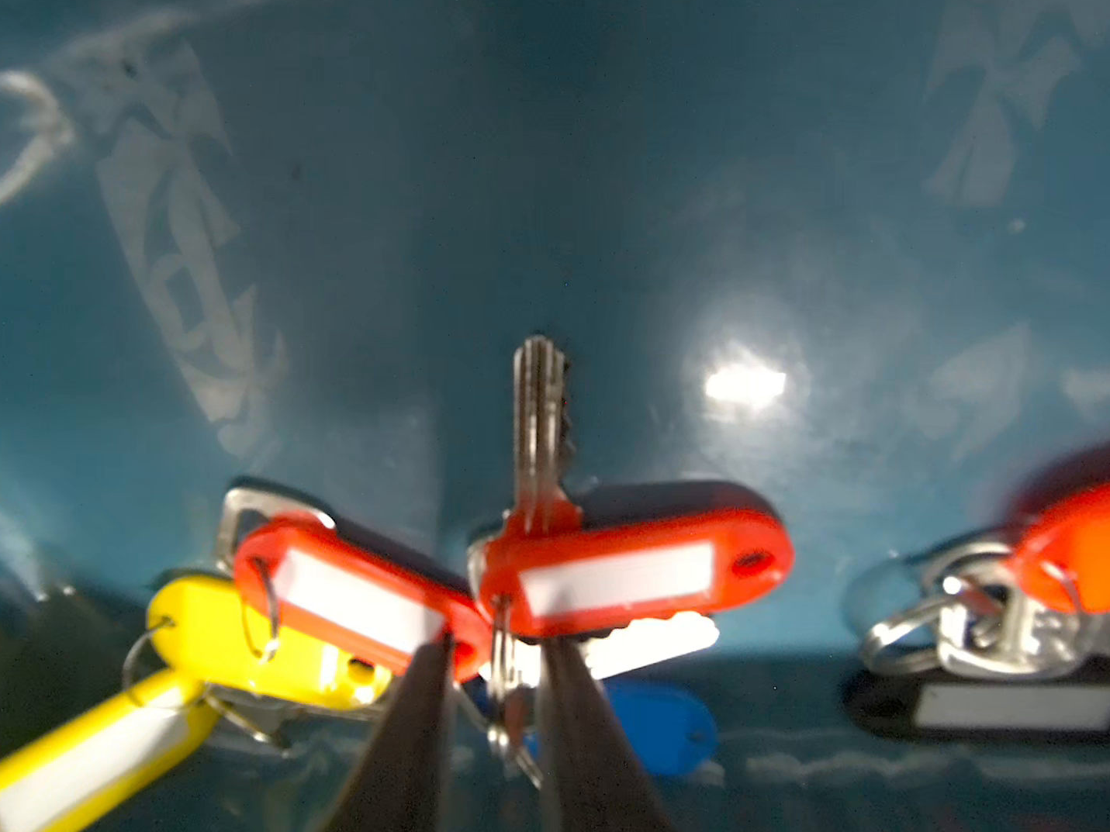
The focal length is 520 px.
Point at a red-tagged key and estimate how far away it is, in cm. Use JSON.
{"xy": [351, 599], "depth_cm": 8.8}
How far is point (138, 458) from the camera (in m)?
0.085
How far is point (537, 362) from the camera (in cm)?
7.0
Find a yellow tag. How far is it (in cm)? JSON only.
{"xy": [310, 674], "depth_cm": 9.6}
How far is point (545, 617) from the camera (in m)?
0.084
